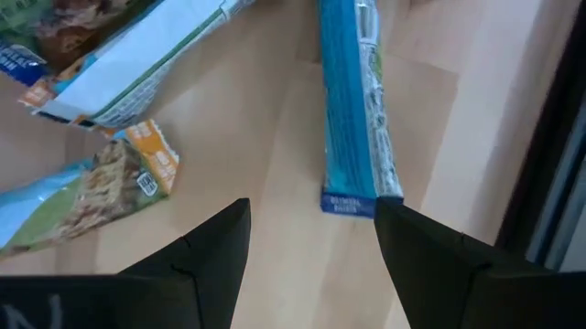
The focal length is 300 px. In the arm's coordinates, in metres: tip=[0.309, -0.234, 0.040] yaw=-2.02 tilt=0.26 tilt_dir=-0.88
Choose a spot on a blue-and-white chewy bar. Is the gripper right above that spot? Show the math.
Blue-and-white chewy bar: pixel (361, 173)
Going straight down, the gripper lands at: (301, 186)
Gap right in the picture ~ 0.024 m
Gap up in the picture ~ 0.010 m
Picture right, in the arm's axes = (cos(yaw), sin(yaw)) = (cos(-2.02), sin(-2.02)) = (-0.434, -0.901)
Picture up, in the arm's axes = (-sin(yaw), cos(yaw)) = (0.901, -0.434)
Move = gap right * picture right + gap up * picture up = 0.024 * (-0.434, -0.901) + 0.010 * (0.901, -0.434) = (-0.001, -0.026) m
New position = tip + move = (0.309, -0.234) + (-0.001, -0.026) = (0.308, -0.260) m
Length of the move = sqrt((-0.001)**2 + (-0.026)**2) = 0.026 m
Lined up (within 0.02 m)? 0.026 >= 0.02, so no
